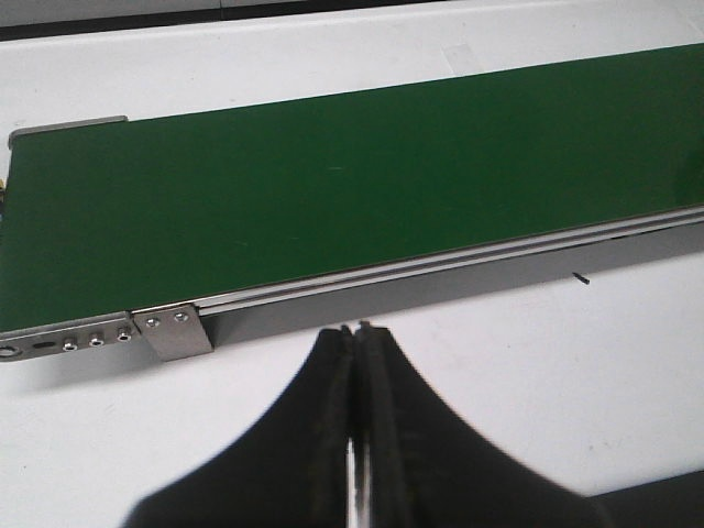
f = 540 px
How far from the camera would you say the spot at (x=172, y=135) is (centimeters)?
roughly 37 centimeters
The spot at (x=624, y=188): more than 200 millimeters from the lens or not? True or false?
true
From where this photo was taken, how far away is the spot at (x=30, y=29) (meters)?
roughly 0.53 meters
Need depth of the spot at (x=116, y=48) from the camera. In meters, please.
roughly 0.52 meters
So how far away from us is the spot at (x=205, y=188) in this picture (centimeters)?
roughly 35 centimeters
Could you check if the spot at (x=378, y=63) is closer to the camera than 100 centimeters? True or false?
true
